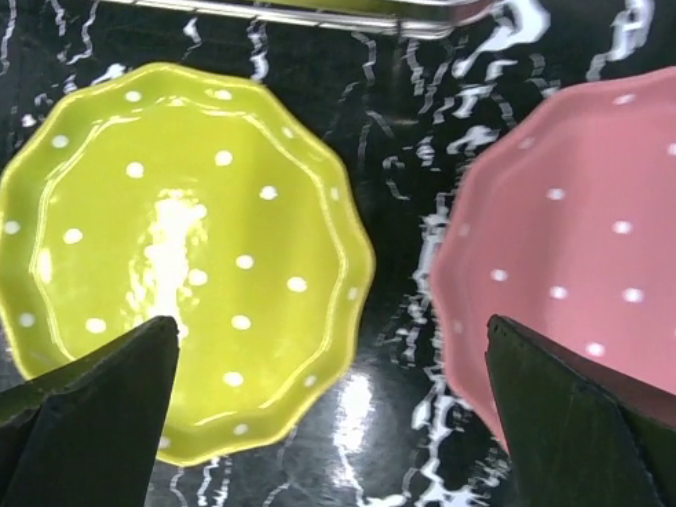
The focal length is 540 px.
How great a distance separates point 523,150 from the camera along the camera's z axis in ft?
0.816

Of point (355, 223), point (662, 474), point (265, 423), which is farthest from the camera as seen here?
point (265, 423)

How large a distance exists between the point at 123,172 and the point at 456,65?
176mm

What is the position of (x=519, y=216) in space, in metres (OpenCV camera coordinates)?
(0.086, -0.017, 0.254)

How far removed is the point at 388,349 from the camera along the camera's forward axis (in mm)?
280

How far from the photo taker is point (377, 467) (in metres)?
0.286

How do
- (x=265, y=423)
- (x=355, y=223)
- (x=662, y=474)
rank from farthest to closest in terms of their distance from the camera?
1. (x=265, y=423)
2. (x=355, y=223)
3. (x=662, y=474)

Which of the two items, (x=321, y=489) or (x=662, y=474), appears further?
(x=321, y=489)

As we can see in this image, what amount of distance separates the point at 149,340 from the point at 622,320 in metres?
0.224

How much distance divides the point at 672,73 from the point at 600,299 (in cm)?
10.5

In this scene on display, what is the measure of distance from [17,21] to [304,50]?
157mm

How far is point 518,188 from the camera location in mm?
252

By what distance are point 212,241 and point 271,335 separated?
5.6cm

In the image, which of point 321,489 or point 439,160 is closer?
point 439,160

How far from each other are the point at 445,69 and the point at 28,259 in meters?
0.236

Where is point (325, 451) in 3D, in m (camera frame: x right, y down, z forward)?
(-0.007, 0.106, 0.289)

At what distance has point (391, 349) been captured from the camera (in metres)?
0.280

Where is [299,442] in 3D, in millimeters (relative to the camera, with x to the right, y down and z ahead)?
(-21, 102, 290)

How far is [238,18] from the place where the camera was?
0.273 m

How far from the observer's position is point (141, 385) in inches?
4.73

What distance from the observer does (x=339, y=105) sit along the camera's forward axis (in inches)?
10.70

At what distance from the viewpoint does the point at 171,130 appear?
0.270 meters

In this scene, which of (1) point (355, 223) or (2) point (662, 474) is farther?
(1) point (355, 223)
